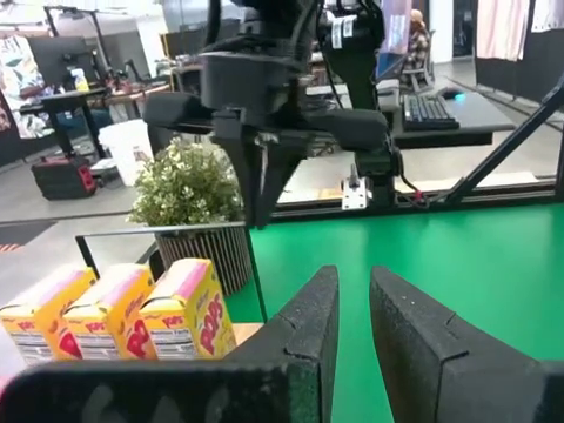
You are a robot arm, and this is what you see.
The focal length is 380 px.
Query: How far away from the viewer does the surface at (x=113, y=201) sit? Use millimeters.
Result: 3672
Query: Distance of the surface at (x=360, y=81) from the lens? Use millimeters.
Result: 551
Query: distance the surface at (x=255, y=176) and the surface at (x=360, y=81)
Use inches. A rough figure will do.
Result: 13
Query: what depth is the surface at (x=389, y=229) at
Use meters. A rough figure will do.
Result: 0.71
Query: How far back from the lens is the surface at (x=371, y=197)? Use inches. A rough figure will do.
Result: 31
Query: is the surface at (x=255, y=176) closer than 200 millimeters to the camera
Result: No.
